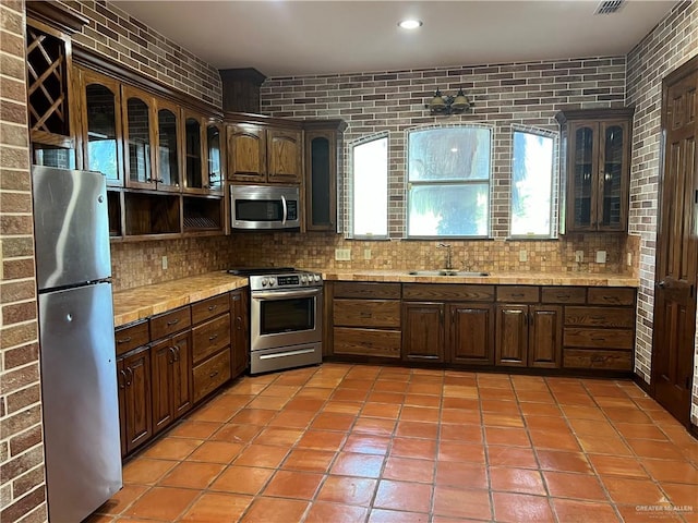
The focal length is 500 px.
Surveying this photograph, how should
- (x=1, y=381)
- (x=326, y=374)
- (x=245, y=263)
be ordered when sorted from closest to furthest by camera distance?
(x=1, y=381)
(x=326, y=374)
(x=245, y=263)

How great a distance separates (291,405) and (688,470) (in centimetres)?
250

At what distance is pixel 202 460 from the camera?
2.92 meters

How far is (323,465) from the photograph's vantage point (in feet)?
9.34

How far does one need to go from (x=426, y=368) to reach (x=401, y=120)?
2.44 m

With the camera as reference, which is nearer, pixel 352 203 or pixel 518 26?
pixel 518 26

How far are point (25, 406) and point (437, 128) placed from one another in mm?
4177

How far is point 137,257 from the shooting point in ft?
12.6

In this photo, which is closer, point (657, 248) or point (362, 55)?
point (657, 248)

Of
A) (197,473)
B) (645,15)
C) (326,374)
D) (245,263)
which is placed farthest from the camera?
(245,263)

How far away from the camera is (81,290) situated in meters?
2.18

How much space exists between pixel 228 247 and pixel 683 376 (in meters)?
4.11

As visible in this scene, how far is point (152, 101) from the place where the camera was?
350 centimetres

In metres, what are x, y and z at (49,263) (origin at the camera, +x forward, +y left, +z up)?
(2.00, 1.19, -0.01)

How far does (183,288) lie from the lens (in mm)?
3801

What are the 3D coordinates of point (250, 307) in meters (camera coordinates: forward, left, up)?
(4.41, 0.86, -0.41)

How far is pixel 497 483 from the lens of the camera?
2.65 meters

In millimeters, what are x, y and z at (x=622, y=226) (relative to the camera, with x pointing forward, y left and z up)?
(4422, -2397, 311)

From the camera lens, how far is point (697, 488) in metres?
2.57

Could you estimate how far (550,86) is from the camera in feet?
15.5

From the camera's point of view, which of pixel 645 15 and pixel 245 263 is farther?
pixel 245 263

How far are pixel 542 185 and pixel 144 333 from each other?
150 inches

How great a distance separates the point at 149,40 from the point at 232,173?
125cm
